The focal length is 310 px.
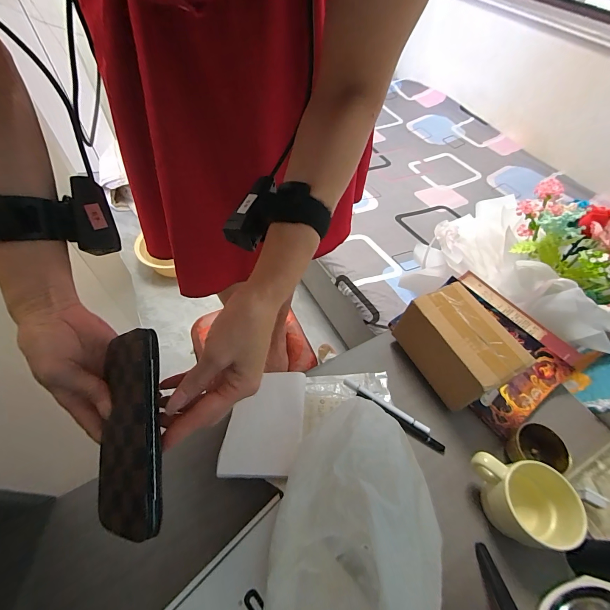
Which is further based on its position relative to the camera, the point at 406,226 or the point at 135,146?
the point at 406,226

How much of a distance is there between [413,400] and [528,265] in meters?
0.366

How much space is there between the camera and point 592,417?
19.06 inches

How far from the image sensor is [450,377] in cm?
43.1

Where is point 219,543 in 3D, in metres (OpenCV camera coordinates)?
(-0.102, 0.286, 0.374)

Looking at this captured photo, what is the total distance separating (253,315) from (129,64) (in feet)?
1.063

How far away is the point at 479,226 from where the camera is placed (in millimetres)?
840

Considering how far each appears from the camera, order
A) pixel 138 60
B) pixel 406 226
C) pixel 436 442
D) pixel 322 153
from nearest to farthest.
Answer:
pixel 322 153
pixel 138 60
pixel 436 442
pixel 406 226

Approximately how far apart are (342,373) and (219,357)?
0.301m

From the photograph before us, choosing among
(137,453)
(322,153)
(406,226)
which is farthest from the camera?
(406,226)

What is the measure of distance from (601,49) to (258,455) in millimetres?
2283

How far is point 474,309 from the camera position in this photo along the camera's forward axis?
443mm

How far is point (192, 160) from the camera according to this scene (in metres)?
0.406

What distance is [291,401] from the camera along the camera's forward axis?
0.443 m

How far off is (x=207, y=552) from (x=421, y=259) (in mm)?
901

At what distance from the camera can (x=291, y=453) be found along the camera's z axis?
389 mm

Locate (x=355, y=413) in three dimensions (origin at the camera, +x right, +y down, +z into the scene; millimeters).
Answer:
(56, 119, 341)

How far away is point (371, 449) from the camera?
308mm

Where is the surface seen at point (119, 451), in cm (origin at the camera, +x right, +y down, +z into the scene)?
(-14.8, 11.7, 24.8)

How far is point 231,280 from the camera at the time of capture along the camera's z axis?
1.947 ft

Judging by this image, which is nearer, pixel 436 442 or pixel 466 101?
pixel 436 442

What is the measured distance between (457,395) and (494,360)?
0.230 ft

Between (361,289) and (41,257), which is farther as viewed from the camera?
(361,289)
